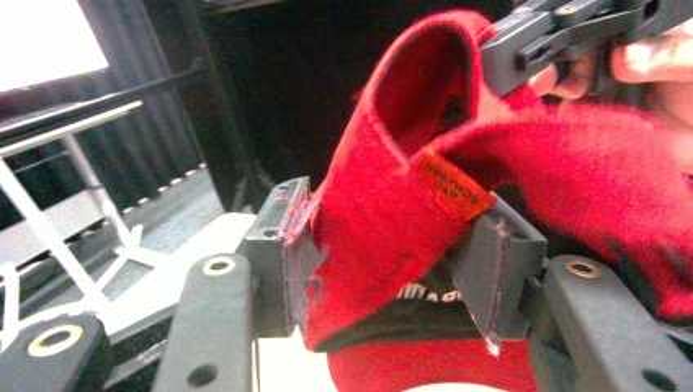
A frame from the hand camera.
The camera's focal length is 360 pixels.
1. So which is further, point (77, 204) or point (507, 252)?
point (77, 204)
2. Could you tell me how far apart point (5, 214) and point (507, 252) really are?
226 cm
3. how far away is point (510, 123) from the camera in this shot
8 cm
